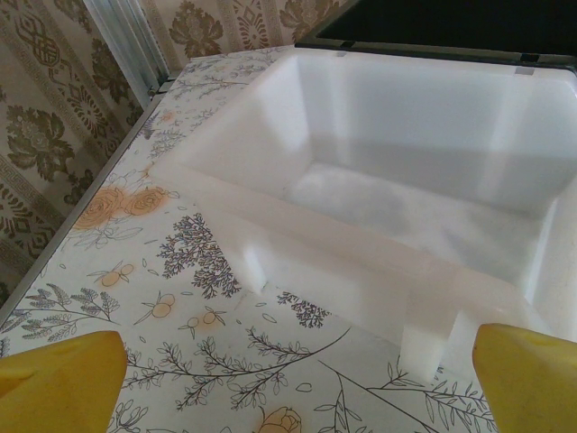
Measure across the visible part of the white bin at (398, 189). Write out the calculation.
True size ≈ 13.7 cm
Edge pixels: (358, 325), (379, 55)
Apparent size = √((379 − 358)² + (325 − 55)²) = 271 px
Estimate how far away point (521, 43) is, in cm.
23.7
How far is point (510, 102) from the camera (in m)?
0.159
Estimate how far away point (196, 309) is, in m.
0.193
